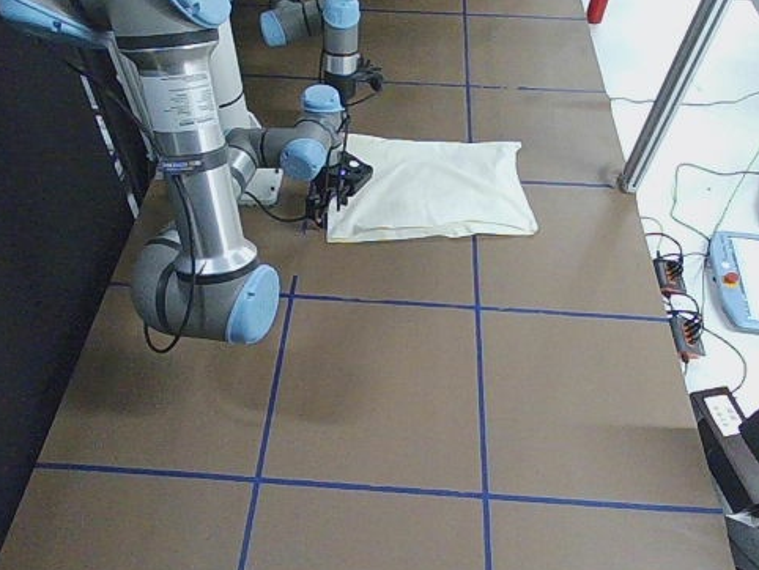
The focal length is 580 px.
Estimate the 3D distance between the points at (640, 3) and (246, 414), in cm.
214.2
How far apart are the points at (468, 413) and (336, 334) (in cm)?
30.9
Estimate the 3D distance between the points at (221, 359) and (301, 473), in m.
0.289
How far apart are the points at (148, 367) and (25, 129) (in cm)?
47.2
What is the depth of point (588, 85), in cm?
170.2
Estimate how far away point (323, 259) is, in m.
1.308
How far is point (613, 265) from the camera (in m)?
1.303
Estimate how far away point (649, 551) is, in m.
0.952
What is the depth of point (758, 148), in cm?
166.1
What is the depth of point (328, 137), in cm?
109.9
